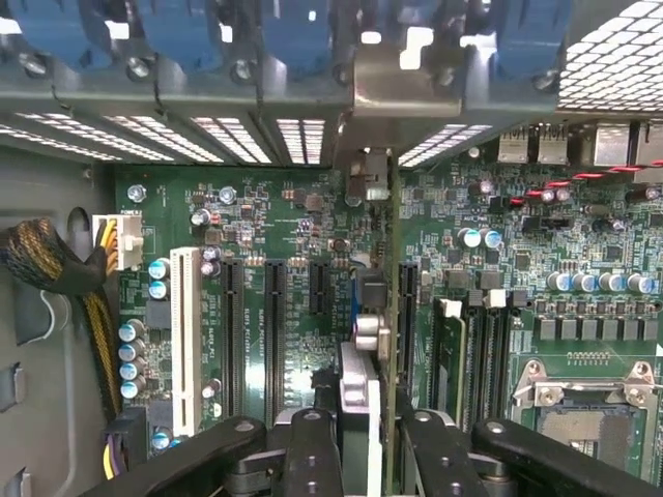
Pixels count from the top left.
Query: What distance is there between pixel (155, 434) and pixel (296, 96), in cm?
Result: approx. 17.9 centimetres
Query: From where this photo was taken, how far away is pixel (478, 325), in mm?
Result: approx. 197 millimetres
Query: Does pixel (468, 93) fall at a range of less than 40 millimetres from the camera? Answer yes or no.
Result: no
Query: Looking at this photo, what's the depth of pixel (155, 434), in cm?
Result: approx. 19.3 centimetres
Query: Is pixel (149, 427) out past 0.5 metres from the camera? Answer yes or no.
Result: no
